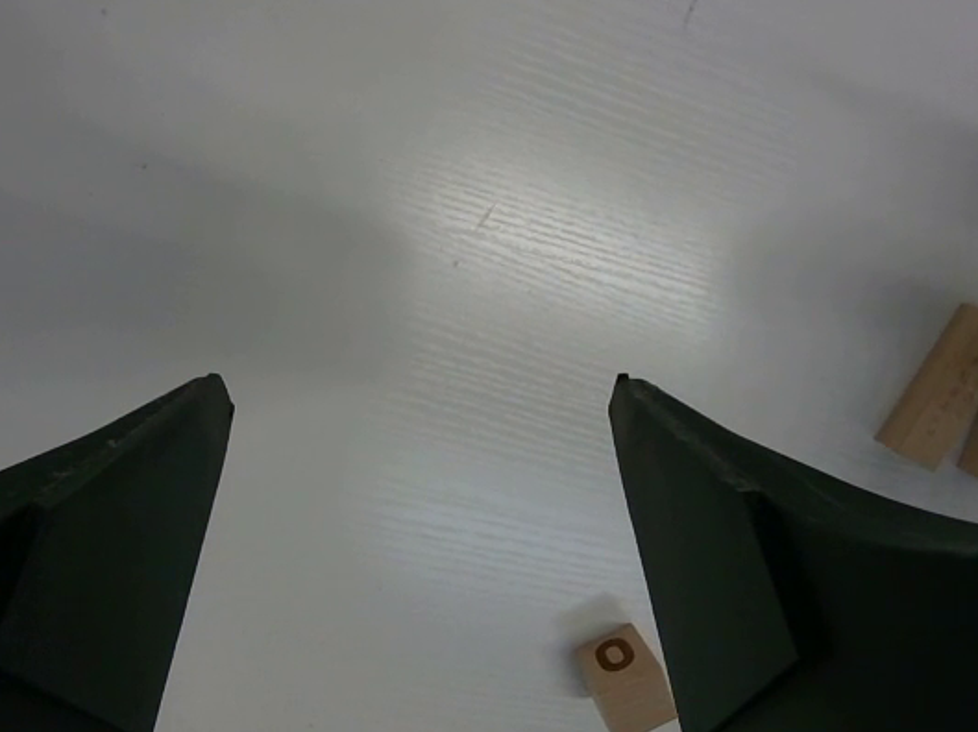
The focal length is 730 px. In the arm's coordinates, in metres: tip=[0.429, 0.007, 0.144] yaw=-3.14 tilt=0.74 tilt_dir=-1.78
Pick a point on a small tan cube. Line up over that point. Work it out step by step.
Small tan cube: at (620, 668)
Where the gripper would land: (363, 299)
Gap right in the image ≈ 0.106 m
Gap up in the image ≈ -0.163 m
Image right, in the arm's axes = (cos(yaw), sin(yaw)) = (cos(-3.14), sin(-3.14)) = (-1.000, -0.002)
Image up, in the arm's axes = (-sin(yaw), cos(yaw)) = (0.002, -1.000)
Move = gap right * image right + gap up * image up = 0.106 * (-1.000, -0.002) + (-0.163) * (0.002, -1.000) = (-0.106, 0.163) m
Goal = tip + move = (0.429, 0.007) + (-0.106, 0.163) = (0.323, 0.170) m
Length of the move = sqrt((-0.106)^2 + 0.163^2) = 0.194 m
Lined up already (within 0.02 m)? 0.194 >= 0.02, so no
